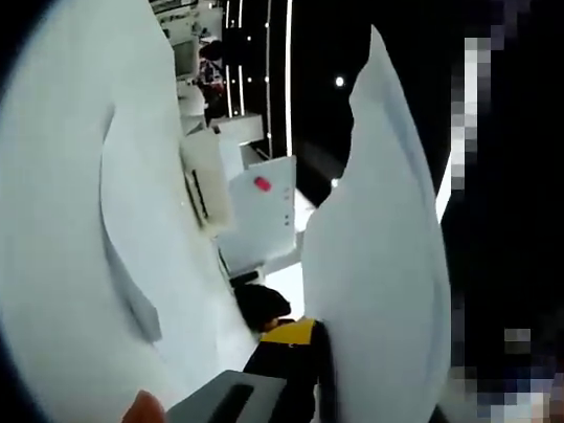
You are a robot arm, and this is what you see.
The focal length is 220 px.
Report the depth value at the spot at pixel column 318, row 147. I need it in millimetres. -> 3728 millimetres
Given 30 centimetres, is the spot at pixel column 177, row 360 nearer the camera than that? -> yes
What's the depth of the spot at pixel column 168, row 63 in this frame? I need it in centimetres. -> 57.4 centimetres
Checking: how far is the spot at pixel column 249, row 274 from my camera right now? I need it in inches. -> 61.4 inches
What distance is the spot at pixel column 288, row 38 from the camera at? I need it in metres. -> 3.106 metres
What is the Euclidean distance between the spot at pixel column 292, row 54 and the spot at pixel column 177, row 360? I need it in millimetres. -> 4415 millimetres
